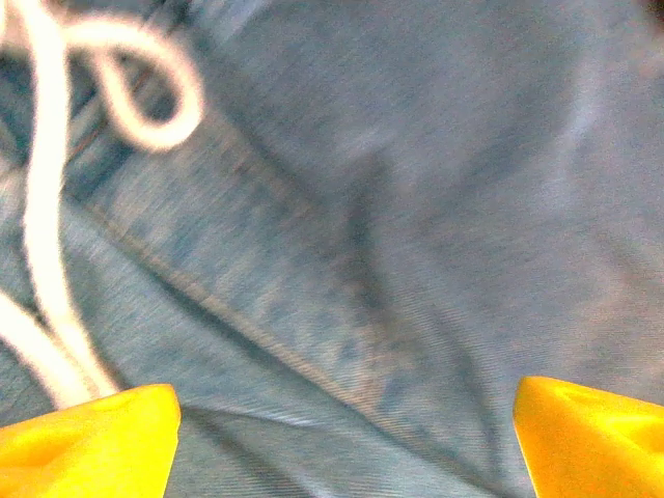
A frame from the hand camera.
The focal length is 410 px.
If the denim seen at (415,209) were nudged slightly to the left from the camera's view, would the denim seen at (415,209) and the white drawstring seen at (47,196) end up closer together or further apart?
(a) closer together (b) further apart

(a)

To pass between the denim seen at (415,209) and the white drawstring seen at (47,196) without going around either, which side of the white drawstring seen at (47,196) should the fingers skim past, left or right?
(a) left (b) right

(b)

